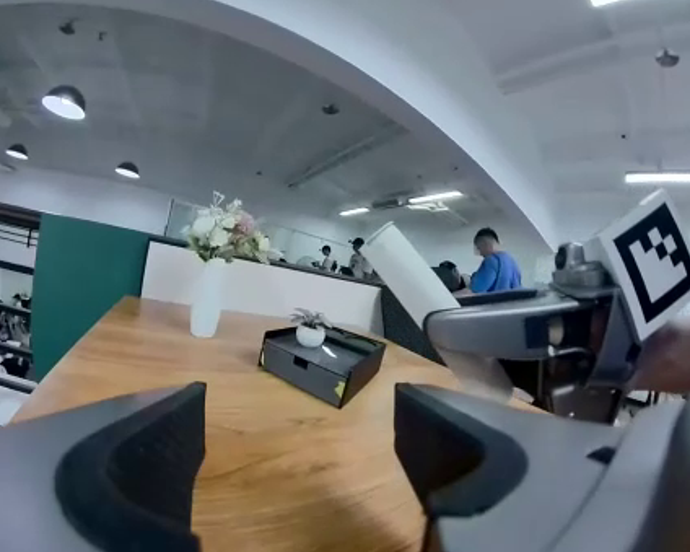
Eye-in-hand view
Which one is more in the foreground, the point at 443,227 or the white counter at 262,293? white counter at 262,293
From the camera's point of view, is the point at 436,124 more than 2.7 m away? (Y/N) N.
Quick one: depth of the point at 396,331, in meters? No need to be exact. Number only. 1.2
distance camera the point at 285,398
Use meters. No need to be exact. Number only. 0.4
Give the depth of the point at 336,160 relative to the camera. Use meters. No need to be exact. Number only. 4.3
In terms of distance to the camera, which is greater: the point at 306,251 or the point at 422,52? point at 306,251
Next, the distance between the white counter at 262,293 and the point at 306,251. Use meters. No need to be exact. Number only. 4.6
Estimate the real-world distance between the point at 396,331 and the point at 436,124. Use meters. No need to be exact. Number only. 1.5
